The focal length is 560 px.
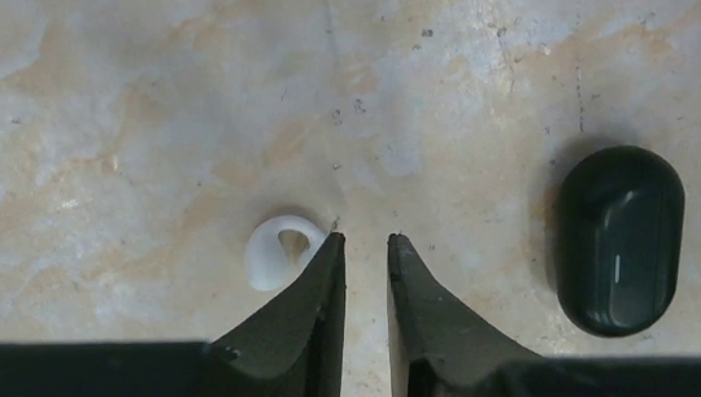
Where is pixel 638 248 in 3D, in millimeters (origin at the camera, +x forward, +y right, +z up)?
(168, 87, -15)

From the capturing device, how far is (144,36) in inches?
5.79

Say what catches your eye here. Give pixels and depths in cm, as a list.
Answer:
- black oval case (618, 239): 16.6 cm

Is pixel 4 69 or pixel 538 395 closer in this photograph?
pixel 538 395

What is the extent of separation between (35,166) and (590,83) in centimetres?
16.4

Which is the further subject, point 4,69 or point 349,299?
point 349,299

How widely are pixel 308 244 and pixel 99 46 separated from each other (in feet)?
0.268

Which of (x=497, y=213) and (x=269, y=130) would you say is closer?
(x=269, y=130)

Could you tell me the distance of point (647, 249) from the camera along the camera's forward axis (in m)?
0.168

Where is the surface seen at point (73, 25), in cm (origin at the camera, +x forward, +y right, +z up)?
(14.3, -7.1, 4.4)

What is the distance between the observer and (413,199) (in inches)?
6.98

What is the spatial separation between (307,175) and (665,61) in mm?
117

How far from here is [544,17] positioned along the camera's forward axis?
0.159m

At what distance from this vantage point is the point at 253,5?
148 mm

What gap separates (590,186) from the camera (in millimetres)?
166

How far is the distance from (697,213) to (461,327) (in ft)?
0.502

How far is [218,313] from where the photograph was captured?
0.603 feet

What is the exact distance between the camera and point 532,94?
6.64 inches
